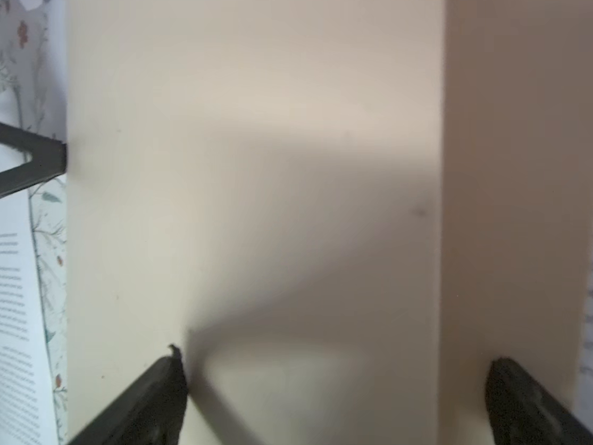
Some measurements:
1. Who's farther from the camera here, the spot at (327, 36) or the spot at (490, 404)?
spot at (490, 404)
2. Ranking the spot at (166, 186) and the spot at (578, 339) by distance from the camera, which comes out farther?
spot at (166, 186)
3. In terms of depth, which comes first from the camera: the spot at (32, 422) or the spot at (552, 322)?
spot at (552, 322)
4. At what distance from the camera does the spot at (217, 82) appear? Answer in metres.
0.084
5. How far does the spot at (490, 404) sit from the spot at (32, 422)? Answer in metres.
0.362
